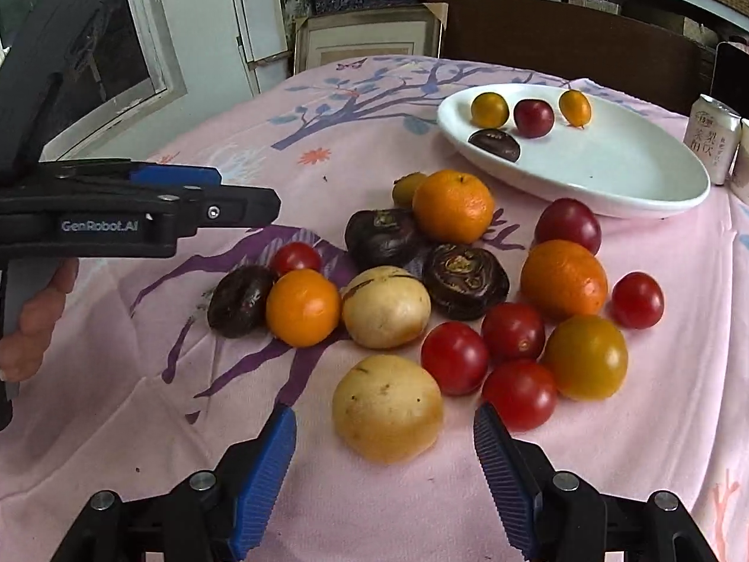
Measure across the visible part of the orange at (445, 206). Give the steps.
Actual size ≈ 4.6 cm
Opposite edges: (412, 201), (492, 214)
Apparent size = √((492 - 412)² + (214 - 201)²) = 81 px
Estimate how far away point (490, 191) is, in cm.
24.9
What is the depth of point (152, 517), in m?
0.06
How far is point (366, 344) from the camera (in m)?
0.17
